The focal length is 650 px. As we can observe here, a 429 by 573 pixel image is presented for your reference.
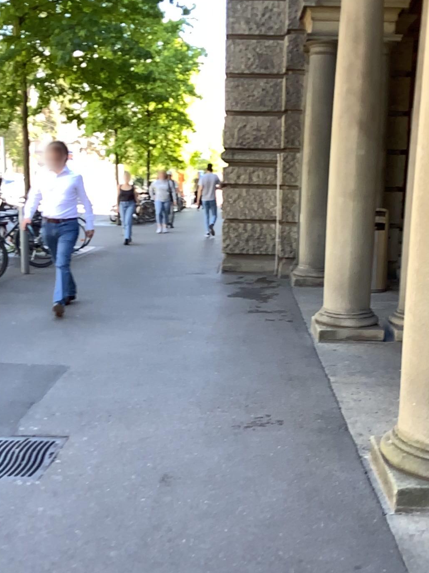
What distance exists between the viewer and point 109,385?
180 inches

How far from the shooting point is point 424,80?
267cm

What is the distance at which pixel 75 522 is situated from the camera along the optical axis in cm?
274

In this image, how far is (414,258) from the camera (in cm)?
273

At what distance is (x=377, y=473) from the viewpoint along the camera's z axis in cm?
292

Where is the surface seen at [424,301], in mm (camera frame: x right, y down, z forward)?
(895, 66, 2752)

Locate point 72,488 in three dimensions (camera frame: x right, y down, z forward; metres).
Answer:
(-0.66, 0.94, 3.06)

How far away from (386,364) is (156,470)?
2.28m

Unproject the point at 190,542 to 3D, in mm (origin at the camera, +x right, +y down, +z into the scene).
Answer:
(-94, 1008, 2571)

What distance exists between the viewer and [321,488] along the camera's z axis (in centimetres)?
296

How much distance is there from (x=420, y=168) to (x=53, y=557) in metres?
2.12

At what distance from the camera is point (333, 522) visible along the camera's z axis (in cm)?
266

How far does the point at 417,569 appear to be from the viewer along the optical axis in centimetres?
232

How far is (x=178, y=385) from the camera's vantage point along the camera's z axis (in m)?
4.54
